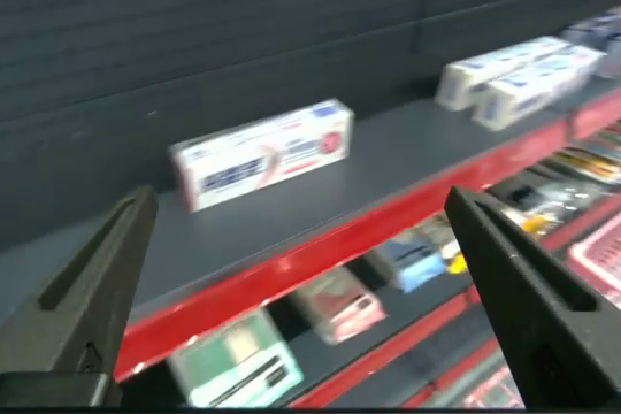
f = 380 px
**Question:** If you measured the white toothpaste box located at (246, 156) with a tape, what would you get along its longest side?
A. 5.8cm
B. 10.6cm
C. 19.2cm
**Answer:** C

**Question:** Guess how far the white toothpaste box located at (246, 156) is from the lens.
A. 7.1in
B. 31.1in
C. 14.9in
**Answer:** C

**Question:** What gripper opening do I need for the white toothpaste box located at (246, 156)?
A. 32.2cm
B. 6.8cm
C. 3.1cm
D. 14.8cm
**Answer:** B

